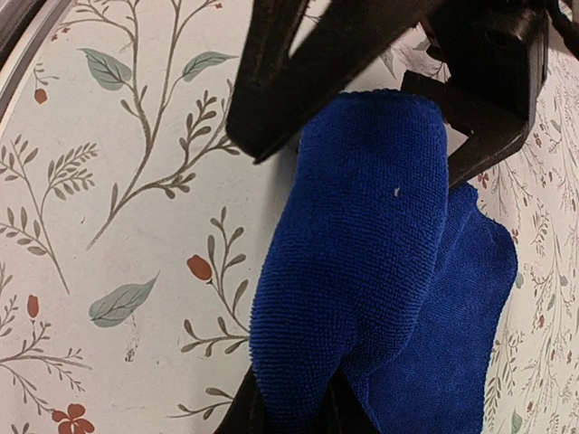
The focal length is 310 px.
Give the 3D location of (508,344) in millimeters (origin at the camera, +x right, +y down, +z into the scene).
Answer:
(156, 92, 169)

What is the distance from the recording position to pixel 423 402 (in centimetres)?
12.9

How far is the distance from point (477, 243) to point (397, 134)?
0.107 metres

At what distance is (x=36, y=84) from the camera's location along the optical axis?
0.096 m

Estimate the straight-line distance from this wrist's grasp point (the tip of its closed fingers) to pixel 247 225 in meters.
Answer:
0.058

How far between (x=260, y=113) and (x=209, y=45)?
91mm

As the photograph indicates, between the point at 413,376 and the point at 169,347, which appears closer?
the point at 169,347

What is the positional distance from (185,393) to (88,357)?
40mm

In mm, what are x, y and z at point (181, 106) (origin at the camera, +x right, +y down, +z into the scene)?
(-46, -46, 119)

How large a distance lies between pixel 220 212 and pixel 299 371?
7.0cm

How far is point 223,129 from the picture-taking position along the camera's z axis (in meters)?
0.123

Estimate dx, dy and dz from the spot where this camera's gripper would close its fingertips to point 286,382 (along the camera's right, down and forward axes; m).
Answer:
(-0.002, -0.013, -0.028)

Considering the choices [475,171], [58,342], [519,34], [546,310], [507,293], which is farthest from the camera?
[546,310]

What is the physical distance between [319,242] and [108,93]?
107mm

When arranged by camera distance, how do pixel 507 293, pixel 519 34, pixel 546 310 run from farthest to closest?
pixel 546 310 → pixel 507 293 → pixel 519 34

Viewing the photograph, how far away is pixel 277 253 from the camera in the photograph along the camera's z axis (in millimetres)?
84

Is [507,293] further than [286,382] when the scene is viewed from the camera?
Yes

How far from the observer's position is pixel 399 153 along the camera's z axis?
8.7cm

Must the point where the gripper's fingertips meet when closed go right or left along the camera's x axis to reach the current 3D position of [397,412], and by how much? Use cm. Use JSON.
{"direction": "right", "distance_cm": 5.1}

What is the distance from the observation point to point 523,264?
0.187 m

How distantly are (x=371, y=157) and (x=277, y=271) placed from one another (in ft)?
0.140

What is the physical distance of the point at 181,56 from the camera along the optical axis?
0.122 meters

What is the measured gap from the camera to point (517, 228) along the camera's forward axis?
0.189 m

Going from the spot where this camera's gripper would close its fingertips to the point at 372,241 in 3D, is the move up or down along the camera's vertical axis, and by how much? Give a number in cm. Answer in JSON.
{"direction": "up", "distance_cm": 4.5}

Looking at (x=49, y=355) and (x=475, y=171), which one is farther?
(x=475, y=171)

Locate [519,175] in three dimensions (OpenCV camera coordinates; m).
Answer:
(0.188, -0.032, 0.203)

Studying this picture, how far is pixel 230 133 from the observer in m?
0.072
